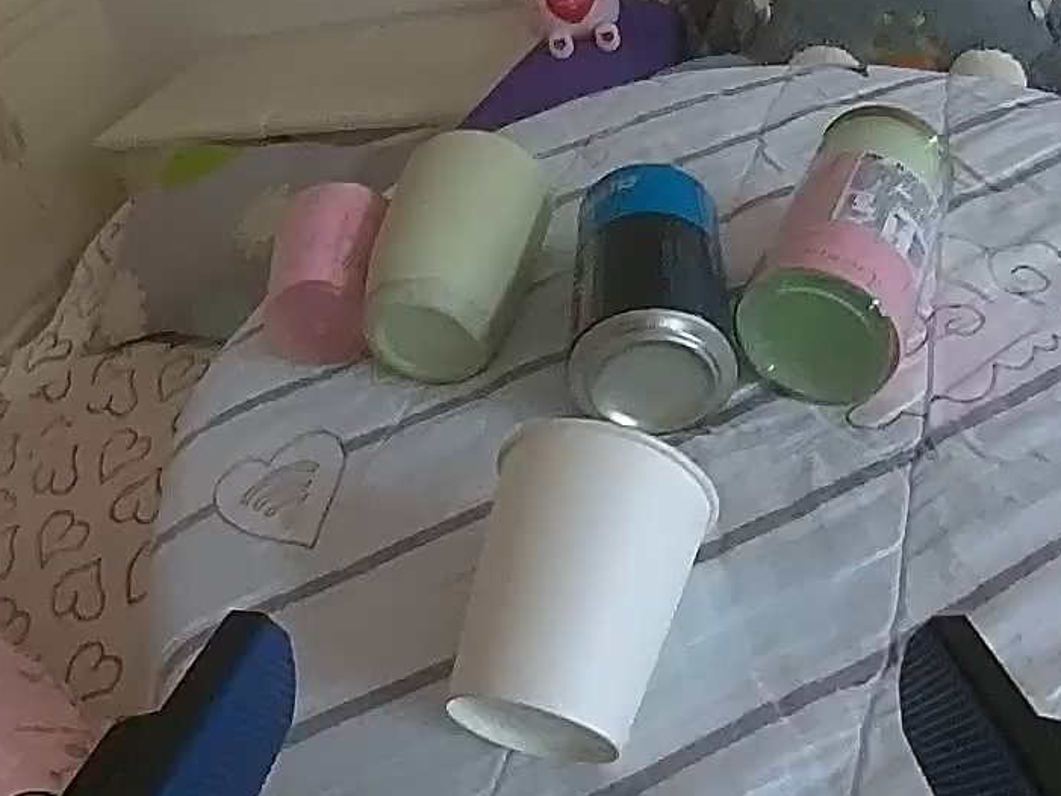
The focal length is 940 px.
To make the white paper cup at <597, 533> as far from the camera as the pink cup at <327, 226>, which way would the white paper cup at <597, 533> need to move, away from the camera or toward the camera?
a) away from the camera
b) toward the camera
a
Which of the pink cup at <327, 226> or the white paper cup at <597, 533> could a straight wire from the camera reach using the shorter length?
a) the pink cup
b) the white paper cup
b
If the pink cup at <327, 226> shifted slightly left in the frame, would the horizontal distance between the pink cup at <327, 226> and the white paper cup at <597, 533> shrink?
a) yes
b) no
b
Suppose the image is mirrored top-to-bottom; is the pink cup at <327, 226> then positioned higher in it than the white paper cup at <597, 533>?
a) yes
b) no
b
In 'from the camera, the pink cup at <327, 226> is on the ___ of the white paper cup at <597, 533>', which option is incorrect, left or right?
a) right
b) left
a
